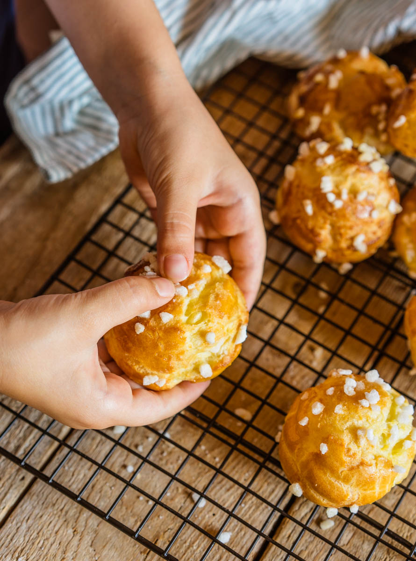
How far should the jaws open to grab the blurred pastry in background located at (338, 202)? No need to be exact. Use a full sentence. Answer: The true width of the blurred pastry in background located at (338, 202) is 6 centimetres.
